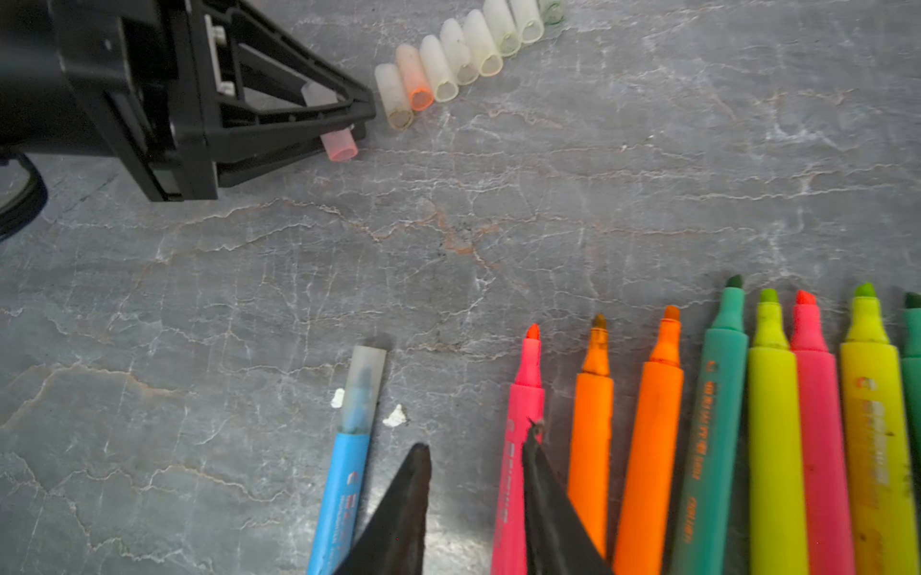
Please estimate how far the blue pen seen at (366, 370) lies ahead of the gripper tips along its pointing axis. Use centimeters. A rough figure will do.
I'd say 6 centimeters.
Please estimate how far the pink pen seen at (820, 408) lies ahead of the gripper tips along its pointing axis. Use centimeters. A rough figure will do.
I'd say 3 centimeters.
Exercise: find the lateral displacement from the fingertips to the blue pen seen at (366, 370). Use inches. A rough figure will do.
Estimate: 2 inches to the left.
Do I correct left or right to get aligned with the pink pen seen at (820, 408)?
Right, no doubt.
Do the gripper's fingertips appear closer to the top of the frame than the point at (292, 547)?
Yes.
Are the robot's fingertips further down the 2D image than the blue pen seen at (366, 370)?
Yes.
